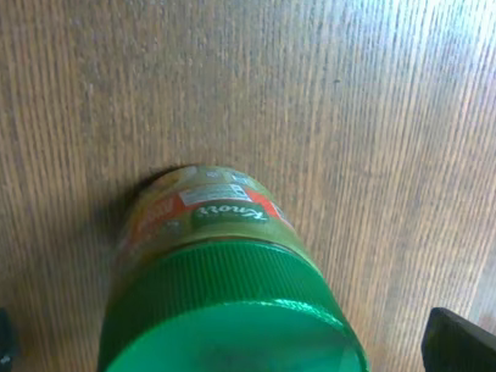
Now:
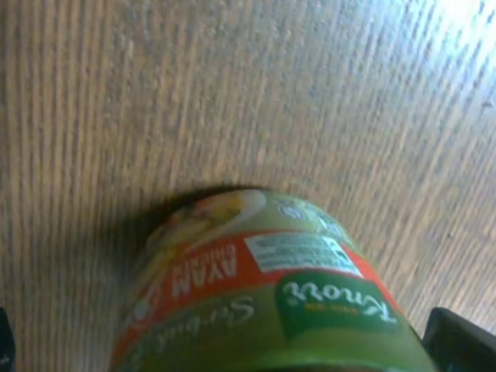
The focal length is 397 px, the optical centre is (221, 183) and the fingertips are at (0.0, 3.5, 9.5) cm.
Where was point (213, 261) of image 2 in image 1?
[160, 207]
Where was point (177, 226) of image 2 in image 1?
[142, 198]
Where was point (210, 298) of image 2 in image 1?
[157, 225]
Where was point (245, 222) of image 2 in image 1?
[180, 184]
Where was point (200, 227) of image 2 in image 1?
[154, 193]
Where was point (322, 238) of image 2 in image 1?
[229, 185]
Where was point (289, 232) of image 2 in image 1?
[207, 184]
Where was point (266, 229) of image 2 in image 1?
[192, 185]
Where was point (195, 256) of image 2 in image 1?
[150, 208]
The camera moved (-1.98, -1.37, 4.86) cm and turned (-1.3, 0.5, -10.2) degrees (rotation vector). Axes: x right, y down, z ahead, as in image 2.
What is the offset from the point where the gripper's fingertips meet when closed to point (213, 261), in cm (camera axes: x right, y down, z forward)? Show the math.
In image 1: (160, 207)
Lens distortion: small
Without the rotation = (160, 207) rotated by (1.3, -0.5, 10.2) degrees = (154, 187)
Parallax in y = 187 - 261 = -74 px
Pixels from centre = 187 - 183 = 4 px
Depth = (focal length * move down - pixels from centre * move ahead) / parallax = (397 * (-1.37) - 4 * 4.86) / (-74) = (-543.89 - 19.44) / (-74) = -563.33 / (-74) = 7.6 cm
Right of the camera = (x - centre x) * depth / focal length = (213 - 221) * 7.6 / 397 = -0.2 cm
Down from the camera = (y - centre y) * depth / focal length = (261 - 183) * 7.6 / 397 = 1.5 cm
From the fingertips = (right, down, depth) - fingertips = (-0.2, 1.5, 7.6) - (0.0, 3.5, 9.5) = (-0.2, -2.0, -1.9) cm
Is that point where the fingertips would close? no
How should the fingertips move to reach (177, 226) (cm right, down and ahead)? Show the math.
In image 1: (142, 198)
Lens distortion: small
Without the rotation = (142, 198) rotated by (1.3, -0.5, 10.2) degrees = (138, 174)
Parallax in y = 174 - 226 = -52 px
Pixels from centre = 174 - 183 = -9 px
Depth = (focal length * move down - pixels from centre * move ahead) / parallax = (397 * (-1.37) - (-9) * 4.86) / (-52) = (-543.89 - (-43.74)) / (-52) = -500.15 / (-52) = 9.6 cm
Right of the camera = (x - centre x) * depth / focal length = (177 - 221) * 9.6 / 397 = -1.1 cm
Down from the camera = (y - centre y) * depth / focal length = (226 - 183) * 9.6 / 397 = 1.0 cm
From the fingertips = (right, down, depth) - fingertips = (-1.1, 1.0, 9.6) - (0.0, 3.5, 9.5) = (-1.1, -2.5, 0.1) cm
Is that point where the fingertips would close? no
